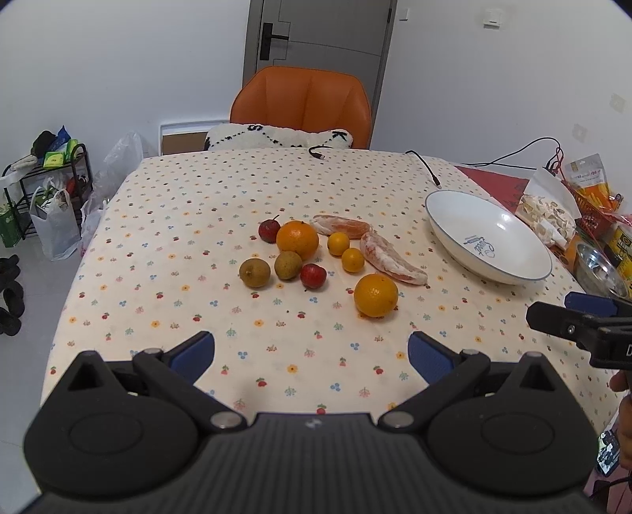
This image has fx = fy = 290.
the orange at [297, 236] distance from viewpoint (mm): 283
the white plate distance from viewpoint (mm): 386
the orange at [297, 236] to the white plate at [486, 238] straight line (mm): 295
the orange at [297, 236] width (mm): 42
